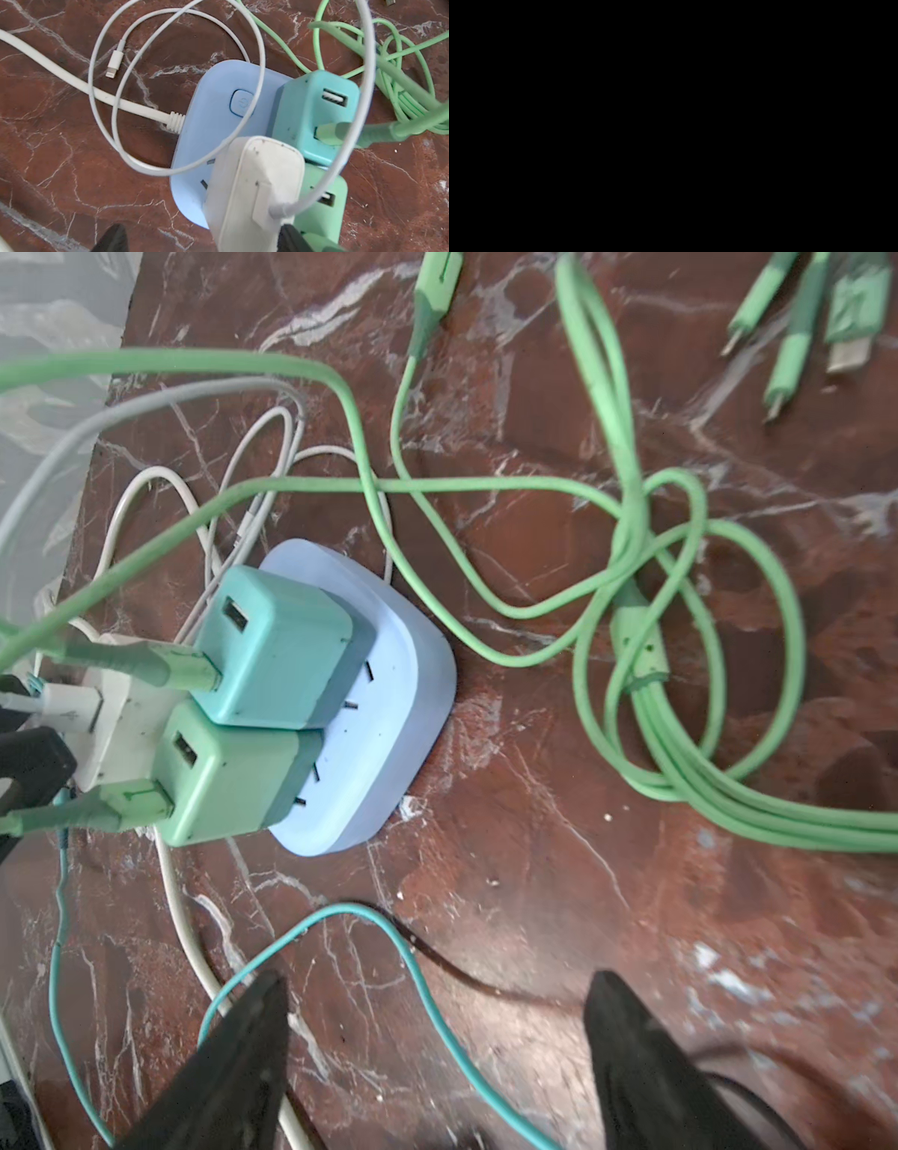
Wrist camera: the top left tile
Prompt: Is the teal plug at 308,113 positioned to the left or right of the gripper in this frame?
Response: Right.

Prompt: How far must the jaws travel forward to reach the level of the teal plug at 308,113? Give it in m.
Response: 0.045 m.

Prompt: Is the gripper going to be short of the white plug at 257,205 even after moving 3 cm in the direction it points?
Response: Nope.

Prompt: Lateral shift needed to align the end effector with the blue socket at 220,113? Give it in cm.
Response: Right: 1.2 cm.

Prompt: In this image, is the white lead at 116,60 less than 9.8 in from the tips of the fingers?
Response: Yep.

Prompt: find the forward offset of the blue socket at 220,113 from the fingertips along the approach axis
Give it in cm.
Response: 7.9 cm.

